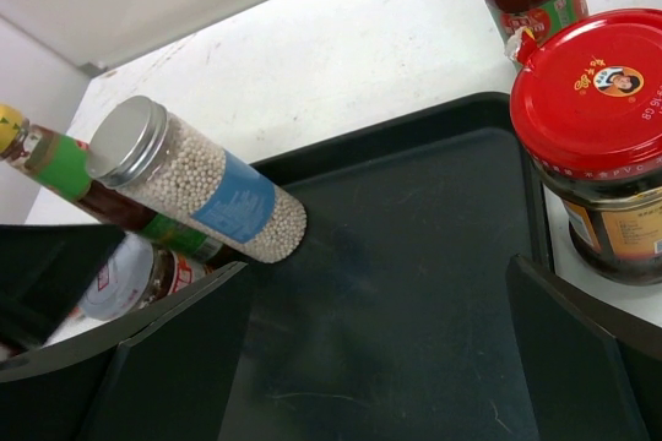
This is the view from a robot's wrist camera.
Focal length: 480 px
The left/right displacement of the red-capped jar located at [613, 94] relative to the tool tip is 7.7 cm to the right.
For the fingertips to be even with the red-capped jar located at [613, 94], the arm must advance 4.7 cm.
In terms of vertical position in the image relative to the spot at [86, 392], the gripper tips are further up.
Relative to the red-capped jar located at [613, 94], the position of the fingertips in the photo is lower.
